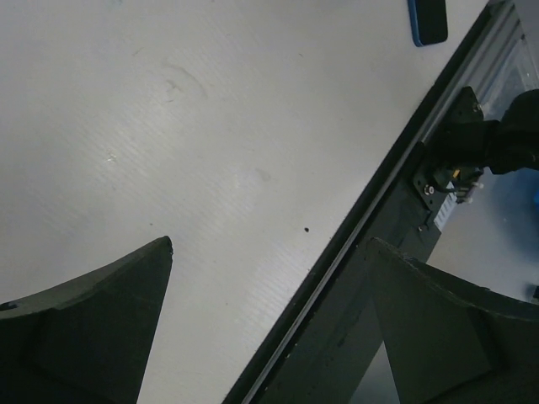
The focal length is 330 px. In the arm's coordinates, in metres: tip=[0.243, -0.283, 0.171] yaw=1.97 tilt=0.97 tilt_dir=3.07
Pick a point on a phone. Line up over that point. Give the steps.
Phone: at (427, 13)
Going straight down, the gripper lands at: (168, 217)
Error right in the picture ≈ 0.337 m
Error up in the picture ≈ 0.253 m
Picture right, in the arm's axes = (cos(yaw), sin(yaw)) = (cos(1.97), sin(1.97)) = (-0.389, 0.921)
Picture up, in the arm's axes = (-sin(yaw), cos(yaw)) = (-0.921, -0.389)
Move = error right × picture right + error up × picture up = 0.337 × (-0.389, 0.921) + 0.253 × (-0.921, -0.389) = (-0.364, 0.212) m
New position = tip + move = (0.243, -0.283) + (-0.364, 0.212) = (-0.121, -0.071) m
Distance to move = √((-0.364)² + 0.212²) = 0.421 m
Lined up already (within 0.02 m)? 0.421 ≥ 0.02, so no
